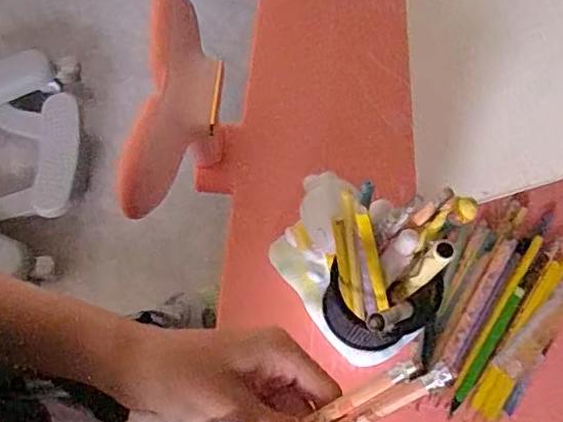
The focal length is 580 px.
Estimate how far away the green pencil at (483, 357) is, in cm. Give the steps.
Edges: (523, 287), (451, 405)
True size across the view ≈ 10.8 cm
Size in the image = √((523 - 451)² + (405 - 287)²) = 138 px
Depth = focal length · true size / size in the image = 580 · 10.8 / 138 = 45.4 cm
